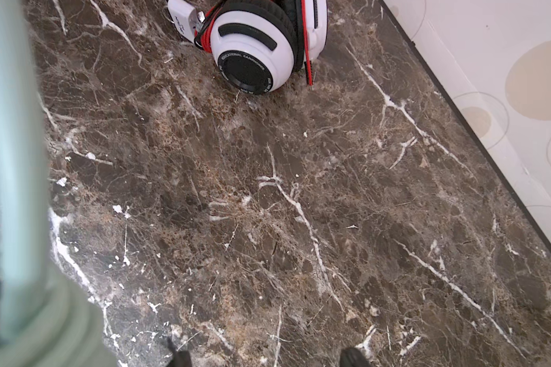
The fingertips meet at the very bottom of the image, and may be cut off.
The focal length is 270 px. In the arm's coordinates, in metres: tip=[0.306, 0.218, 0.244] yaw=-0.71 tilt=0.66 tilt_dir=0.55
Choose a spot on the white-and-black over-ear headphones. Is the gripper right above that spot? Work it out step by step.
White-and-black over-ear headphones: pixel (261, 35)
Going straight down, the gripper lands at: (220, 287)
Gap right in the picture ≈ 0.028 m
Gap up in the picture ≈ 0.239 m
Picture right, in the arm's axes = (cos(yaw), sin(yaw)) = (cos(-0.71), sin(-0.71)) = (0.758, -0.652)
Picture up, in the arm's axes = (-sin(yaw), cos(yaw)) = (0.652, 0.758)
Move = gap right · picture right + gap up · picture up = 0.028 · (0.758, -0.652) + 0.239 · (0.652, 0.758) = (0.177, 0.163) m
New position = tip + move = (0.306, 0.218) + (0.177, 0.163) = (0.483, 0.381) m
Length of the move = √(0.177² + 0.163²) = 0.241 m
Lined up (within 0.02 m)? 0.241 ≥ 0.02, so no
